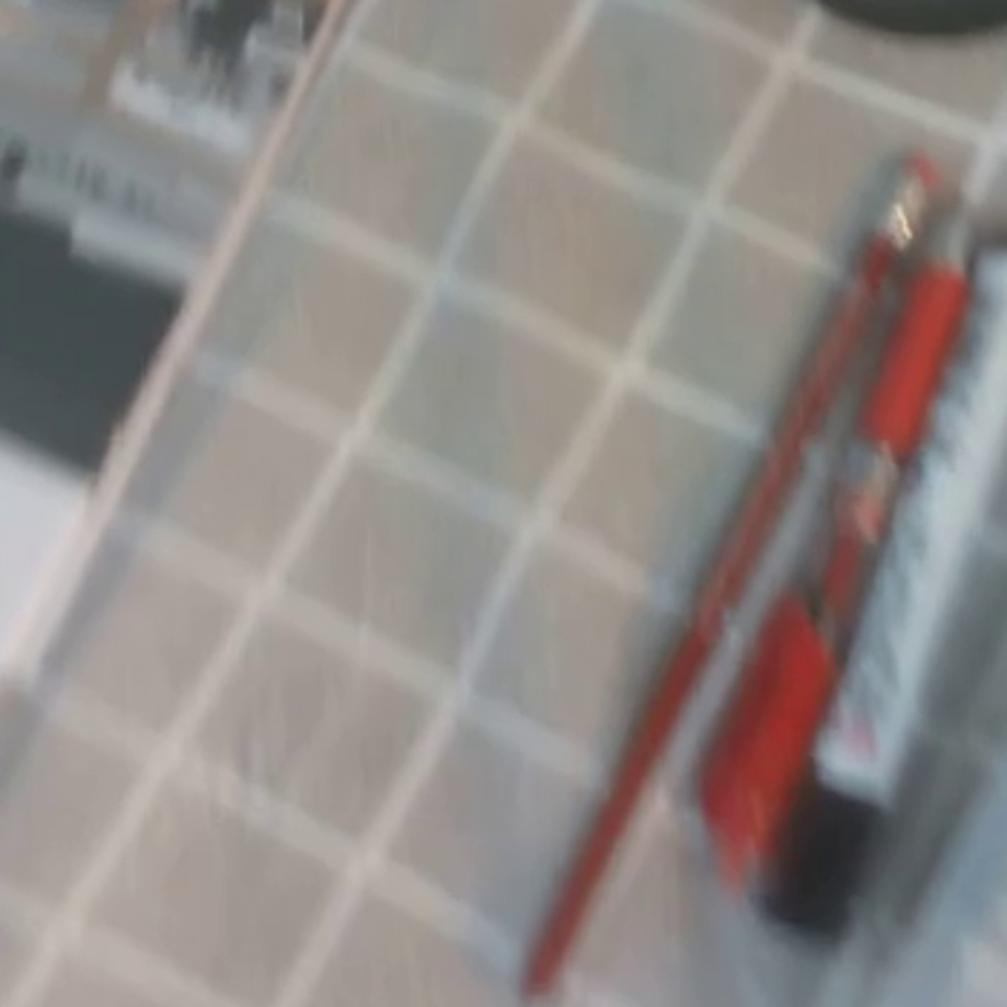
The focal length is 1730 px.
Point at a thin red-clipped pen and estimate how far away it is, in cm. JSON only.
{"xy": [916, 185], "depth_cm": 36.3}
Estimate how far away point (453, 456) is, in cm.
36.7
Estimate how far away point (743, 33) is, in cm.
37.9
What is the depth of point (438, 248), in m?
0.379
